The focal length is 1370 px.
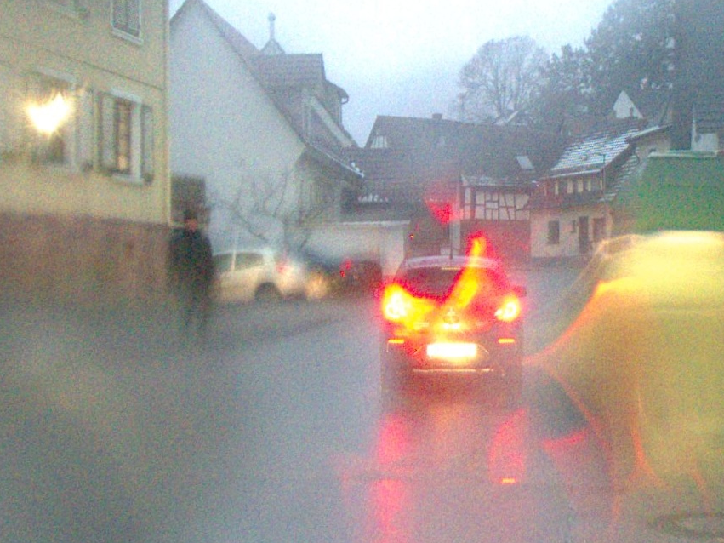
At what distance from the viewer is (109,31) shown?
27.2 m

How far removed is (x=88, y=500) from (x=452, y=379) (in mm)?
6413

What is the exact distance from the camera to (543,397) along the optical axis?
14.5 meters

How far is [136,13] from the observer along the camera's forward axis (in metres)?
28.4

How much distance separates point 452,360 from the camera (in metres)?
14.7

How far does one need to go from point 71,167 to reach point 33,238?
2.08m

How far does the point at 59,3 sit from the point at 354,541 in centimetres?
1970

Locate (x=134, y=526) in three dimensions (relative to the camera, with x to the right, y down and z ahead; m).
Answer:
(-1.28, 1.37, 7.93)

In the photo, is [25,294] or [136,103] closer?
[25,294]

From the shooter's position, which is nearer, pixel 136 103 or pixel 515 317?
pixel 515 317

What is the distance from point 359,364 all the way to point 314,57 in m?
35.9

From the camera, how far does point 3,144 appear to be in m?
23.0

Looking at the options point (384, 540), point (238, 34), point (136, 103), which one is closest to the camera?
point (384, 540)

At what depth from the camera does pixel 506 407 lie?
14.5m

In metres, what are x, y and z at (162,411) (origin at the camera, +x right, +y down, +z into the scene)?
(-1.92, 1.29, 13.50)

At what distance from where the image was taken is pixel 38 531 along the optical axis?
7.86m

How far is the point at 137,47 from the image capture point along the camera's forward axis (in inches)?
1121

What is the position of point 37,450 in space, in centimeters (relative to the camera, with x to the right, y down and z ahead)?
(-251, 133, 1092)

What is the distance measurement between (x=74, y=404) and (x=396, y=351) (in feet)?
11.1

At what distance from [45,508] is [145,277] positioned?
66.7 ft

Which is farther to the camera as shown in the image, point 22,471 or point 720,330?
point 720,330

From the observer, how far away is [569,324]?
1287cm

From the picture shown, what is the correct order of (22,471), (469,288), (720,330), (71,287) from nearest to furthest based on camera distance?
1. (22,471)
2. (720,330)
3. (469,288)
4. (71,287)
